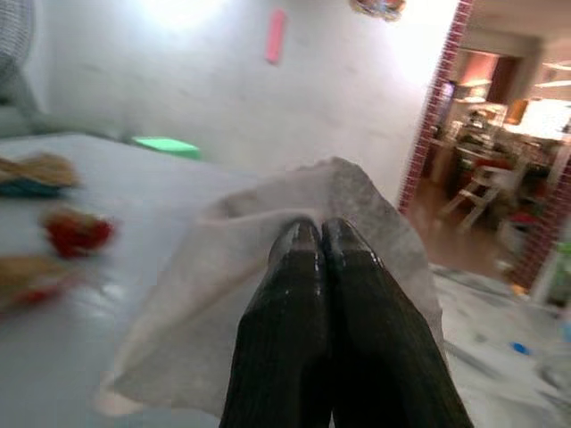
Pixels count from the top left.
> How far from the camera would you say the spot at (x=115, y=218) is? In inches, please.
18 inches.
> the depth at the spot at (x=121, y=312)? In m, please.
0.30 meters.
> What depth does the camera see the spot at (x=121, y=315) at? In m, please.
0.30 meters.
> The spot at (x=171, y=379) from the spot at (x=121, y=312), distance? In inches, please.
9 inches.
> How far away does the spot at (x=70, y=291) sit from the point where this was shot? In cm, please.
32 centimeters.
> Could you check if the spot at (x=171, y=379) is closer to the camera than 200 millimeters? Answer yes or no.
Yes.
